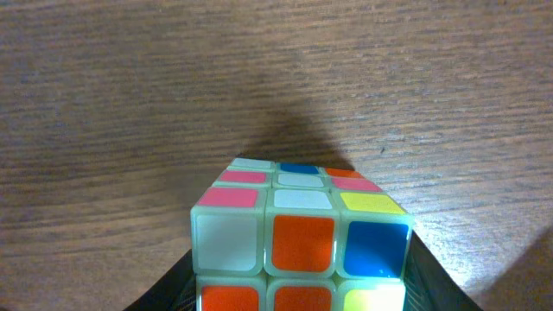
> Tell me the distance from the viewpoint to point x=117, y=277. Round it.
13 cm
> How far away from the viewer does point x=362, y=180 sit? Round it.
11 cm
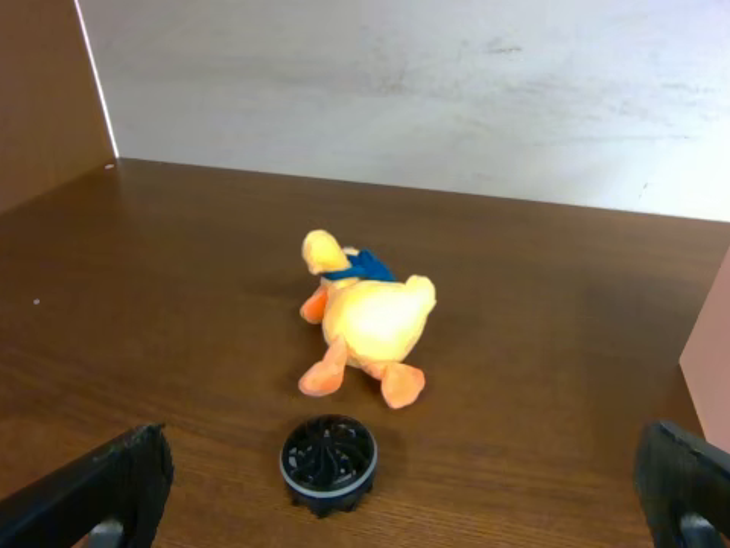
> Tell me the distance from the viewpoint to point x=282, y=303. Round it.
42 cm
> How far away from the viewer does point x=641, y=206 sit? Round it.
56 cm
